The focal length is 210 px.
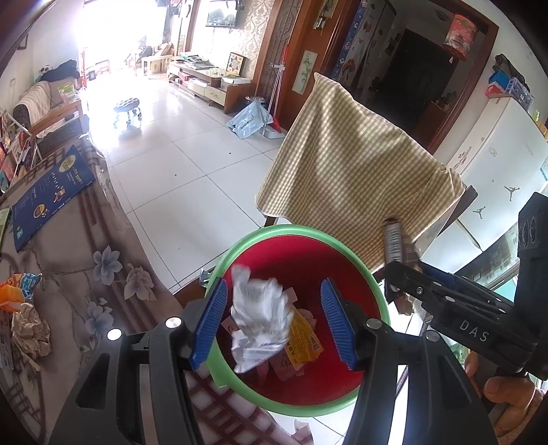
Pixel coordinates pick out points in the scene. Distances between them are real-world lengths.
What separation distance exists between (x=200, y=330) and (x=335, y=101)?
0.46 m

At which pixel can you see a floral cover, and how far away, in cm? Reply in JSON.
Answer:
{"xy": [102, 260], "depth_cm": 23.8}

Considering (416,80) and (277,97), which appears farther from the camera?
(416,80)

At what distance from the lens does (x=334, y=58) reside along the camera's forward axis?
140.1 centimetres

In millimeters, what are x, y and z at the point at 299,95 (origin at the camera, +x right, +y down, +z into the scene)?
(255, -1355, 1780)

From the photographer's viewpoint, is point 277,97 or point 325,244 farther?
point 277,97

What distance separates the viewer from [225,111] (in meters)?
2.09

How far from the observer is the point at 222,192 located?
1387mm

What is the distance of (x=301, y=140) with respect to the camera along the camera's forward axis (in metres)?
0.45

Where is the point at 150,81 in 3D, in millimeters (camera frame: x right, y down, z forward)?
(-2244, -2724, 2603)

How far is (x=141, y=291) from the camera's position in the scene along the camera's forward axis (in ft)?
0.77

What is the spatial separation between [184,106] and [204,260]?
2.10 meters

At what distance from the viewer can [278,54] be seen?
157.5 cm

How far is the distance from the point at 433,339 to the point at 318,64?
7.022 feet

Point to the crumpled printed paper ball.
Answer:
(260, 318)

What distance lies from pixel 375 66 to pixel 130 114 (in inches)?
125.37

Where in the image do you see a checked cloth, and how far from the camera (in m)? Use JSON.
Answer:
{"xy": [353, 165], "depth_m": 0.421}

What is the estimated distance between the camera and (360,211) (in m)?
0.45

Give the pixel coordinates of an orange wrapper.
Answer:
(14, 291)

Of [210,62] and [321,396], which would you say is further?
[210,62]

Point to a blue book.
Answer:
[51, 192]

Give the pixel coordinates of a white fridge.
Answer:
(496,165)

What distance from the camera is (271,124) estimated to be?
6.319 feet
